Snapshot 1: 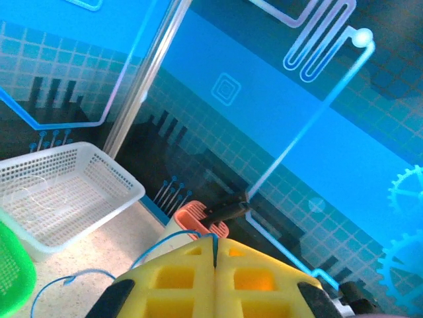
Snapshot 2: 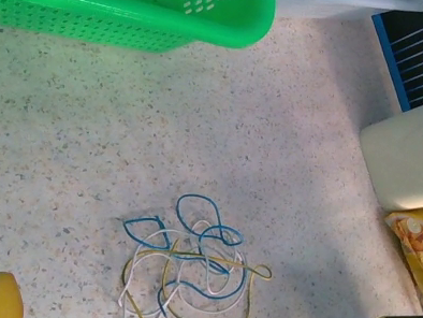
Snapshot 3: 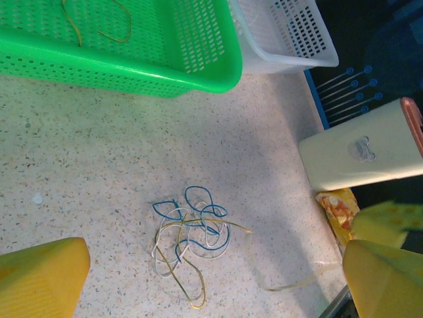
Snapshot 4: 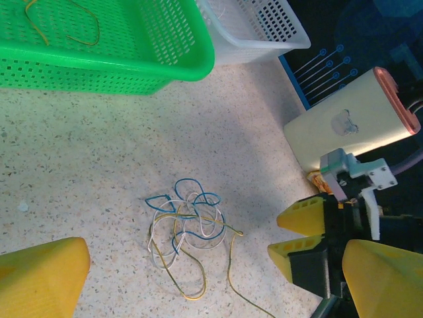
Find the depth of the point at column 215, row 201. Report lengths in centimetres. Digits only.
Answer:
36.4
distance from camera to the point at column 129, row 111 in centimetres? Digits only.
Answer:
33.5
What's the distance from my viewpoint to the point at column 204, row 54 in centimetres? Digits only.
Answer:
32.8
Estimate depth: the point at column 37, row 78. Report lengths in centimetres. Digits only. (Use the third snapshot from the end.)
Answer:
29.1
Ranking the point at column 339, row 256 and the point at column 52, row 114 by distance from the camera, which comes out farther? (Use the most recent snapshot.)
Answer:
point at column 52, row 114
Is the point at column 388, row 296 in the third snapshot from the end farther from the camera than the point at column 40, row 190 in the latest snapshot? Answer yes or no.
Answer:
yes
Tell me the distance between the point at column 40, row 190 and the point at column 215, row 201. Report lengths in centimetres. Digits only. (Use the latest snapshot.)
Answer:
21.0
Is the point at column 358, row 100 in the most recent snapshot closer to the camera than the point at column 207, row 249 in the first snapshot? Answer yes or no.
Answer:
no
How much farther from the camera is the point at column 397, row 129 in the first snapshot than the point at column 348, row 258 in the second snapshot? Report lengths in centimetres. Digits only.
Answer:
10.4
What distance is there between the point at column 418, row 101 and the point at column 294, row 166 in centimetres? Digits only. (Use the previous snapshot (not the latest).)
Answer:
33.6
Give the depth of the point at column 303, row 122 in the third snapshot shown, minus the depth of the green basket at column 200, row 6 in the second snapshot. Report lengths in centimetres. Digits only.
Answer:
24.1
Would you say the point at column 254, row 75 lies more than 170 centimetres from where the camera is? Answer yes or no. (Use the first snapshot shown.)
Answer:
no
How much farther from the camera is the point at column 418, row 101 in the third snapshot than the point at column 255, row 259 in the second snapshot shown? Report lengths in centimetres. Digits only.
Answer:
19.8
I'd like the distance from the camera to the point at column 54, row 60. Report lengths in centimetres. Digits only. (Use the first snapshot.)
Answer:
59.6
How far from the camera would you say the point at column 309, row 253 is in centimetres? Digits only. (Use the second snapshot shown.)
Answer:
43.0
